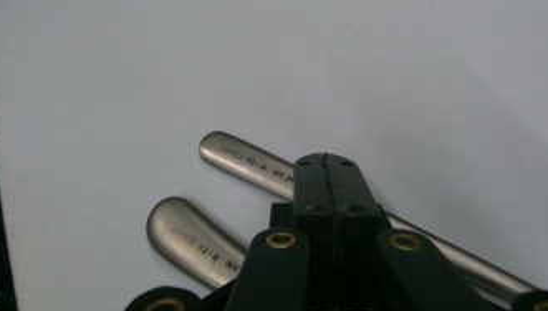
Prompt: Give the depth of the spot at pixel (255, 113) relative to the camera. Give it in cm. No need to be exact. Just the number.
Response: 13

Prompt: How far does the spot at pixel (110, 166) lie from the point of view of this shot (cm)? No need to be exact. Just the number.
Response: 13

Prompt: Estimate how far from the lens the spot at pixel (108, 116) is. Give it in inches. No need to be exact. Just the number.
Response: 6

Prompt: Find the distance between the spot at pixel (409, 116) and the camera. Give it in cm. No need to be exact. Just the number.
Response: 12

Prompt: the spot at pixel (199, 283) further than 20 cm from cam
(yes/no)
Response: no

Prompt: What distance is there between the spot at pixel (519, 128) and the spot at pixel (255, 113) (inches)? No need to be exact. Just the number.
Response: 4

